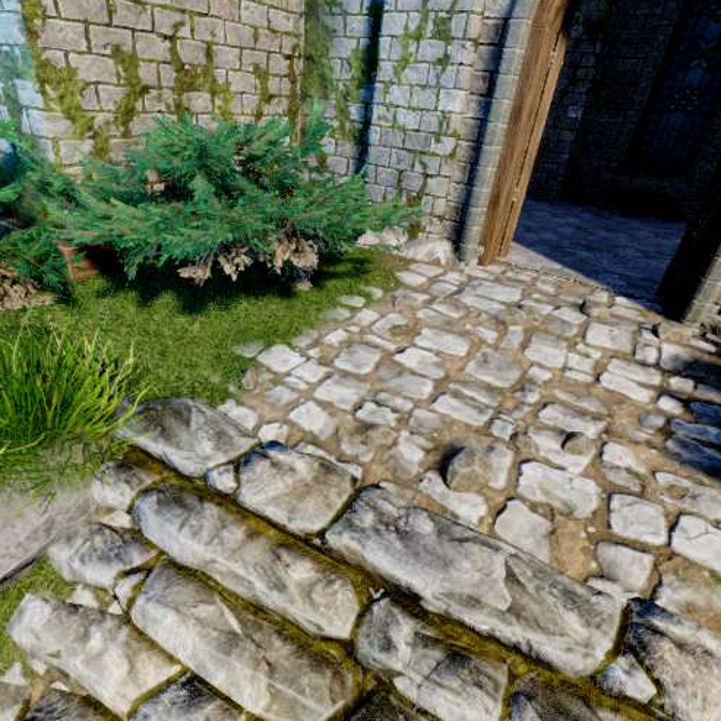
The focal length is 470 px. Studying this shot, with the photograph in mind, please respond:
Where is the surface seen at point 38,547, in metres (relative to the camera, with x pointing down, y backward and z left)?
(1.01, -2.36, 1.73)

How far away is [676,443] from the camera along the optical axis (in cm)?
300

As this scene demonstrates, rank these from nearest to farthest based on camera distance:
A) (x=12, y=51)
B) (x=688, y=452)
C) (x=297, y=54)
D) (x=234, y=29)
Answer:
(x=688, y=452) < (x=12, y=51) < (x=234, y=29) < (x=297, y=54)

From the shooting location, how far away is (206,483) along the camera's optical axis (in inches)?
102

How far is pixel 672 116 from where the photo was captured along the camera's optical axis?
8.70 meters

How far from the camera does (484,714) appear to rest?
180 centimetres

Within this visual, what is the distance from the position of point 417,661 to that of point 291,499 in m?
0.96

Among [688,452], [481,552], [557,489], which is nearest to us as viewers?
[481,552]

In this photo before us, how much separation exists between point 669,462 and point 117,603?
3242 mm

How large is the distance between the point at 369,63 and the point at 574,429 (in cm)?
428

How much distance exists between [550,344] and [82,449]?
3416 mm

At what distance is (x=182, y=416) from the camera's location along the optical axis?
2.96m

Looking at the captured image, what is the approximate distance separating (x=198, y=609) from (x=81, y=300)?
2.75 metres

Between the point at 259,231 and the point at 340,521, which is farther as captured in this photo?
the point at 259,231

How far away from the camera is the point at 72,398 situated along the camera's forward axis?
2.79m

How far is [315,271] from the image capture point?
470cm

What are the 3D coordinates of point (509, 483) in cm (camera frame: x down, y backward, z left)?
(70, -265, -83)

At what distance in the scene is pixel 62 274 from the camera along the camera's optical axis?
3907 mm

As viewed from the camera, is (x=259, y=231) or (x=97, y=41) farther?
(x=97, y=41)

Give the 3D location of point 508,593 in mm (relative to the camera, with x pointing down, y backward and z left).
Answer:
(1066, -2102, -668)

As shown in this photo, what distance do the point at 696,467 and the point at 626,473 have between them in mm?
462

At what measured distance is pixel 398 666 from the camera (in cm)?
192

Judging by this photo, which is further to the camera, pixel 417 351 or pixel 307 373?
pixel 417 351
